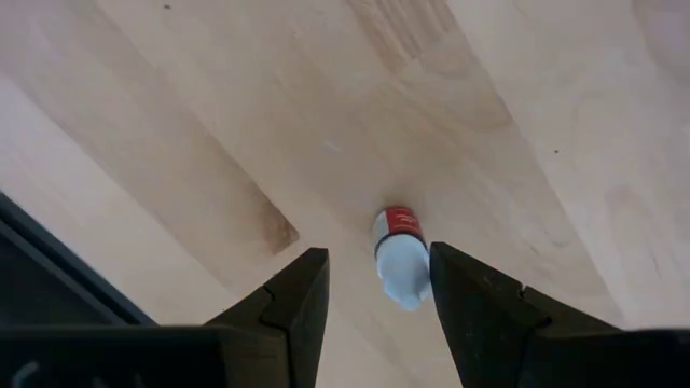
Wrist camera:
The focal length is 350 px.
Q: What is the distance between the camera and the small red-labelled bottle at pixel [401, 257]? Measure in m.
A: 0.108 m
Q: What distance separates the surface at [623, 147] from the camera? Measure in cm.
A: 12.5 cm
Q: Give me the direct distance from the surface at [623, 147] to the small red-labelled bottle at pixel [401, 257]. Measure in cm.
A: 9.3 cm
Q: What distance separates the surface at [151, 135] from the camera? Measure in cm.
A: 12.9 cm
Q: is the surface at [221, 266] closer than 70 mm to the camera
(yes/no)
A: no
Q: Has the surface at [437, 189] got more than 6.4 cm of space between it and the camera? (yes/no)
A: yes
